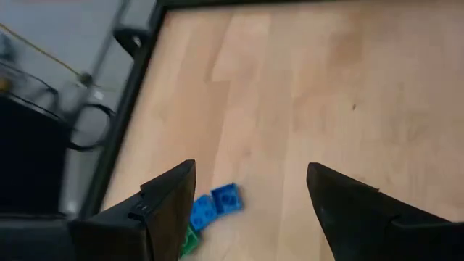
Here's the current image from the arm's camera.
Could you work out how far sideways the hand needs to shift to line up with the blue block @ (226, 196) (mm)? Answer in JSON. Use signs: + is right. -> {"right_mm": -20}
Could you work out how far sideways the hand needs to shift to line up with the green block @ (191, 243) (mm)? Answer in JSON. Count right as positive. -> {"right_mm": -61}
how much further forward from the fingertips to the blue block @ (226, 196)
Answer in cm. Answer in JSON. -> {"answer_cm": 14.6}
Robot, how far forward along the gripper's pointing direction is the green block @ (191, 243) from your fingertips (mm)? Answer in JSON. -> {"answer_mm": 118}
